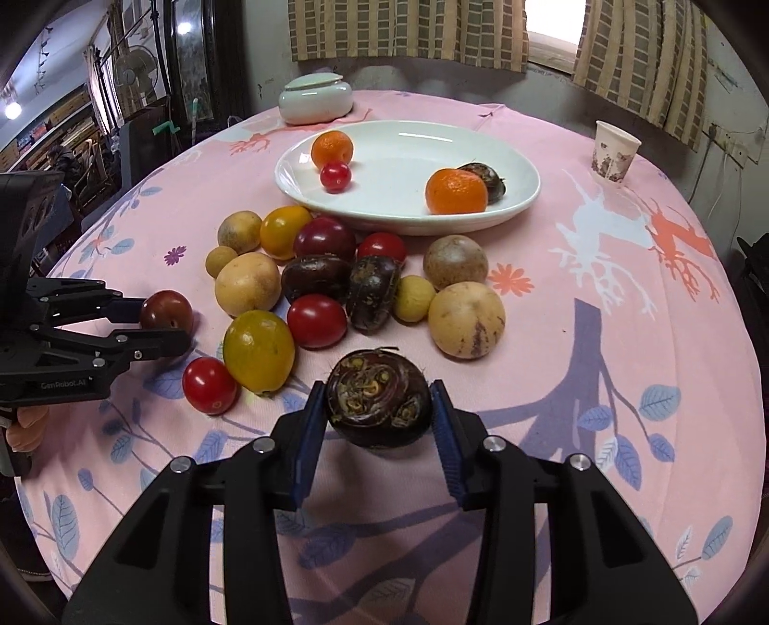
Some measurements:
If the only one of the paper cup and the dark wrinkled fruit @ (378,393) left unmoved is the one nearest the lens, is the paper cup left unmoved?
No
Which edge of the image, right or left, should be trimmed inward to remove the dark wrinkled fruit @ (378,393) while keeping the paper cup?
Left
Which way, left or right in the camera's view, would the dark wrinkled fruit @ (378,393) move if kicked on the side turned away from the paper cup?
Right
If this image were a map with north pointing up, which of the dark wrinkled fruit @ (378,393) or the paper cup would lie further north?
The paper cup
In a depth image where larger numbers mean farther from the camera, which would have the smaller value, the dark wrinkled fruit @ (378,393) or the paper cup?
The dark wrinkled fruit
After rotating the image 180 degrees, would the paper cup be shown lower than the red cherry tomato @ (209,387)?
Yes
